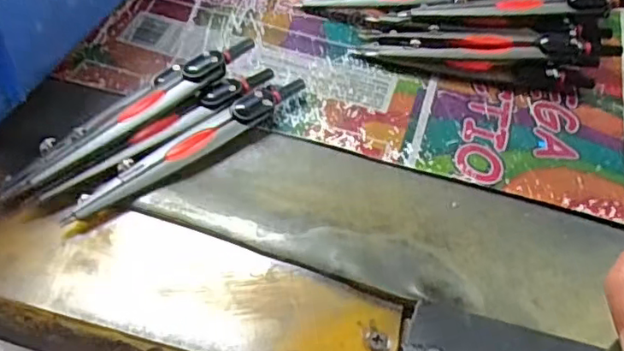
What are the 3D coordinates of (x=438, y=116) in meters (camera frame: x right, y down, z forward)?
(0.066, -0.030, 0.302)

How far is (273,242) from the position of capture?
24.2cm

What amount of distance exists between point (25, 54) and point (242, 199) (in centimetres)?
11.9

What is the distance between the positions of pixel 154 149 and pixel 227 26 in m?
0.106

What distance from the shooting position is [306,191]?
0.867 feet

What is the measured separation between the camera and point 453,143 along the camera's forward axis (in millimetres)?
288

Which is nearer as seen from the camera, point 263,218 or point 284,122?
point 263,218

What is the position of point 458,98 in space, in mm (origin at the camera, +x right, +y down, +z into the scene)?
(78, -41, 310)

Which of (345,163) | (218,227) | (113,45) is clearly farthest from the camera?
(113,45)

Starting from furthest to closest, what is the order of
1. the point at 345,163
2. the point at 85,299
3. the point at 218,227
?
the point at 345,163 > the point at 218,227 > the point at 85,299

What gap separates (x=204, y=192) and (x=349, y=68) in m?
0.114

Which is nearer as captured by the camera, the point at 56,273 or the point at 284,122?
the point at 56,273

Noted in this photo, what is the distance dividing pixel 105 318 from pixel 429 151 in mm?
164

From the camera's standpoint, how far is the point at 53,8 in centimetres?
27.7

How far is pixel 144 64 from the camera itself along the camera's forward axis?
1.024ft

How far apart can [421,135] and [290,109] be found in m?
0.068

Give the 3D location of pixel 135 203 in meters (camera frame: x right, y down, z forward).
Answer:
(-0.076, 0.012, 0.251)

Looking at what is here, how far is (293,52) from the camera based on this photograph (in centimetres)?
32.6

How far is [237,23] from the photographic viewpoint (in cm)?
33.8

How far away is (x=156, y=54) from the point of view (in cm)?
31.7

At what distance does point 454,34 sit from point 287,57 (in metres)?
0.093

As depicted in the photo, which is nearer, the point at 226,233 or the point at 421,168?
the point at 226,233

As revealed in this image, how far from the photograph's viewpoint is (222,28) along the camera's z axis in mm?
335
